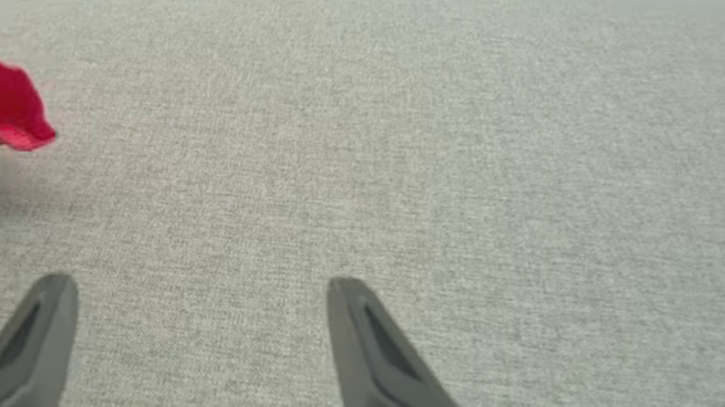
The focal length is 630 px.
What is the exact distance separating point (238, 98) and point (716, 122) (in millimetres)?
186

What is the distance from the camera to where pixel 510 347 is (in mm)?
185

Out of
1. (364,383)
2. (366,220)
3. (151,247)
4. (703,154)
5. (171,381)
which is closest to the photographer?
(364,383)

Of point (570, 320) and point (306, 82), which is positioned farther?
point (306, 82)

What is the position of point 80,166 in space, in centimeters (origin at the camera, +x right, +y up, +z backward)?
(-9.9, 1.4, -21.3)

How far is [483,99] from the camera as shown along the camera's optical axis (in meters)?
0.28

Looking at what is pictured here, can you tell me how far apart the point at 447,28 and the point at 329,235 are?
0.17m

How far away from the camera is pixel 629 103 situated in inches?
11.57

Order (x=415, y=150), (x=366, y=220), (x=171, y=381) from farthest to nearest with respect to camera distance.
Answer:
(x=415, y=150) > (x=366, y=220) > (x=171, y=381)

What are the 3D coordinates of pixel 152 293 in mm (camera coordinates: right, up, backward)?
(-60, -26, -176)

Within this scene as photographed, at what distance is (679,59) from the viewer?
0.34 meters

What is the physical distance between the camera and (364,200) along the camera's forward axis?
0.723ft

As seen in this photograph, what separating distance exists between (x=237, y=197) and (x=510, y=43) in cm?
17.6

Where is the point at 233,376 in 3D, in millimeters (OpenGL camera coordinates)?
(-33, -45, -162)

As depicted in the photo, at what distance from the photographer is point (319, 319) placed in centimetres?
18.0

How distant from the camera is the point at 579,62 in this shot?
32.2 centimetres

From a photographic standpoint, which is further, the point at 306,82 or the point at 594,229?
the point at 306,82

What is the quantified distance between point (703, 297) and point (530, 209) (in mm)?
52

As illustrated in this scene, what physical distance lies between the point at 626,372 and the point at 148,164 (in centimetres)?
15.7

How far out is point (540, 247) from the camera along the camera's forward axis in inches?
8.53

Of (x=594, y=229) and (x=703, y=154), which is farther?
(x=703, y=154)

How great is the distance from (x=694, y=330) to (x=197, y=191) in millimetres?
150

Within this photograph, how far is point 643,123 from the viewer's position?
0.28m
